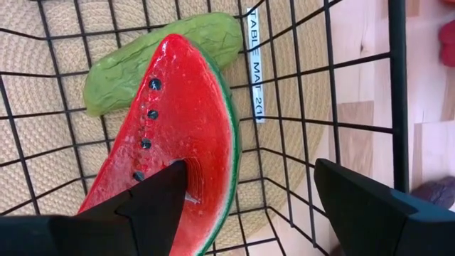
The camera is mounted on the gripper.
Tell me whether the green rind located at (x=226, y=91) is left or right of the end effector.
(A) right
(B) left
B

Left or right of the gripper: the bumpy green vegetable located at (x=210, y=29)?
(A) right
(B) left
B

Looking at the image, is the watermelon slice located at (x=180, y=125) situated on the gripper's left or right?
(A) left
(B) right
A

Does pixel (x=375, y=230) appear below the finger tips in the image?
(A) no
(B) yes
B

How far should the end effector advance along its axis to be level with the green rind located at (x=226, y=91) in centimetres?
0.6 cm

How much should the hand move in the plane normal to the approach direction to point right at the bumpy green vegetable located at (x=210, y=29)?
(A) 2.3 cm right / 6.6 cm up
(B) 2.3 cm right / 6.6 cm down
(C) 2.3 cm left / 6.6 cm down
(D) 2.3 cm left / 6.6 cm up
D

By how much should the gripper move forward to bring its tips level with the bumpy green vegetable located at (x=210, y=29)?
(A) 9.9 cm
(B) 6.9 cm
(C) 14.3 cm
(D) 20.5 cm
B

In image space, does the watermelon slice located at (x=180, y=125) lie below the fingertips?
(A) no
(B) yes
A

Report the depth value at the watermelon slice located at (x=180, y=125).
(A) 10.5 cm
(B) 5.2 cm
A

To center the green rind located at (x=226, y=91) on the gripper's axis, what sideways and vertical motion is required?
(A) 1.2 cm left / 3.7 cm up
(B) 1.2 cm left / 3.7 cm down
A

